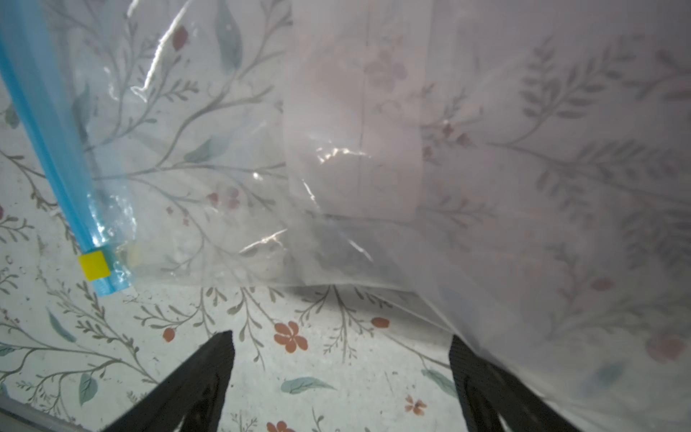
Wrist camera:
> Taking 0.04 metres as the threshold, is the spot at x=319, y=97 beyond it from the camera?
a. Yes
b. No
a.
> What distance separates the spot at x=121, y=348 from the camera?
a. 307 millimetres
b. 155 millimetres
b.
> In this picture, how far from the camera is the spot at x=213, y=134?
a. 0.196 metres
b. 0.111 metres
b.
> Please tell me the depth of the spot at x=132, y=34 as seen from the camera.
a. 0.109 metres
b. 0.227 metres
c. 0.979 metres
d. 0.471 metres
a.
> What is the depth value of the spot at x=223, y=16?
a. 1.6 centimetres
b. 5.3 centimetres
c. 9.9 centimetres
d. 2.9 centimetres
c.
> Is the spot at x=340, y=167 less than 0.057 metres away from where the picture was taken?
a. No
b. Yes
a.
